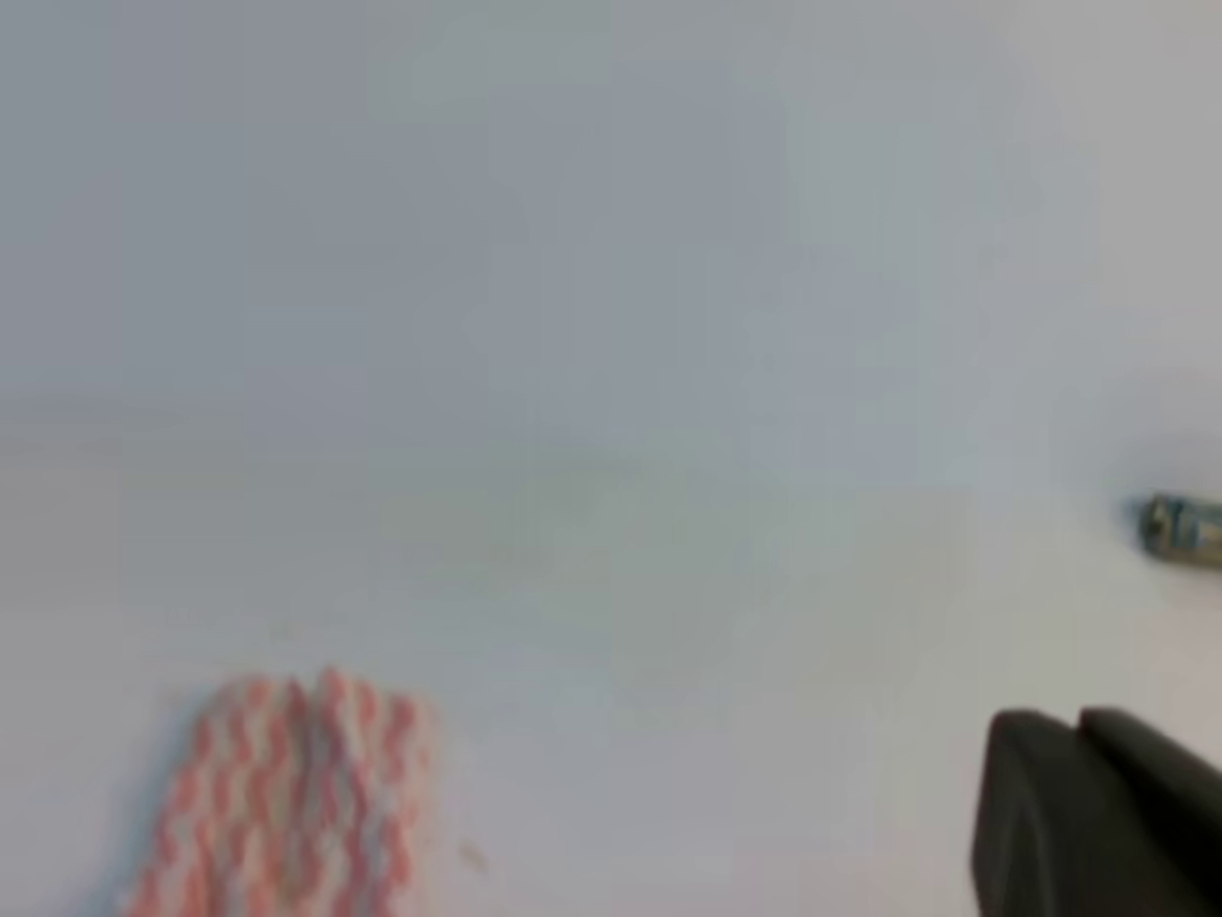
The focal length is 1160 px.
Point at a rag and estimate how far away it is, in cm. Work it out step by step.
Location: (287, 801)
Edges: (165, 792), (430, 792)
Size in pixels = 430 - 165 = 265 px
True size ≈ 8.2 cm
Depth = focal length · true size / size in pixels = 1160 · 8.2 / 265 = 35.9 cm
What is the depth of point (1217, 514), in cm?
64.6
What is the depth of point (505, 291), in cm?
55.8
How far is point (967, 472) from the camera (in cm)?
62.4
